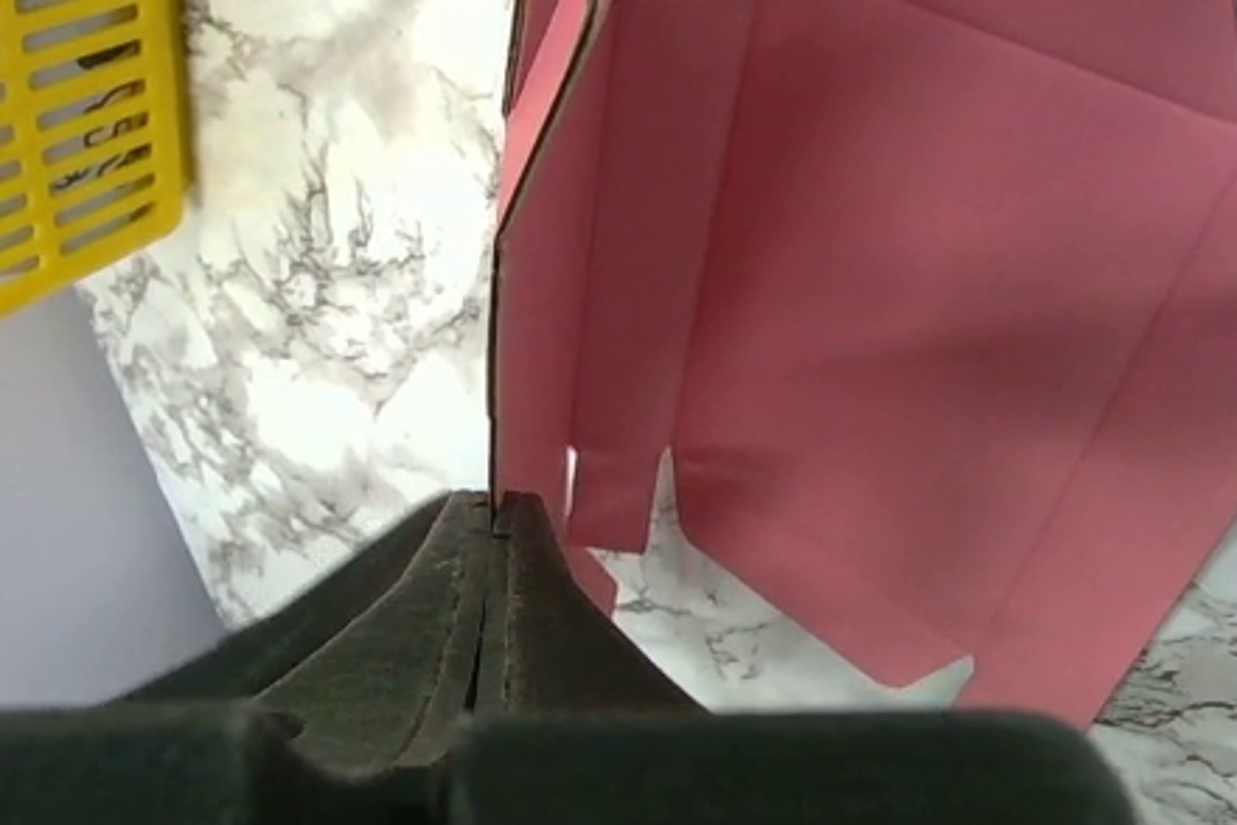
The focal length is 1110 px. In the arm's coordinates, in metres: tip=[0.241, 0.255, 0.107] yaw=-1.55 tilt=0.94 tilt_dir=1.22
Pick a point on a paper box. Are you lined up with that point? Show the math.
Paper box: pixel (904, 223)
Spot straight below the gripper: (896, 321)
Error right in the image ≈ -0.003 m
Error up in the image ≈ 0.018 m
Image right, in the arm's axes = (cos(yaw), sin(yaw)) = (cos(-1.55), sin(-1.55)) = (0.021, -1.000)
Image up, in the arm's axes = (-sin(yaw), cos(yaw)) = (1.000, 0.021)
Move = error right * image right + error up * image up = -0.003 * (0.021, -1.000) + 0.018 * (1.000, 0.021) = (0.018, 0.003) m
Target = tip + move = (0.241, 0.255) + (0.018, 0.003) = (0.259, 0.258) m
Distance to move = sqrt(0.018^2 + 0.003^2) = 0.018 m
Lined up (within 0.02 m)? 0.018 < 0.02, so yes
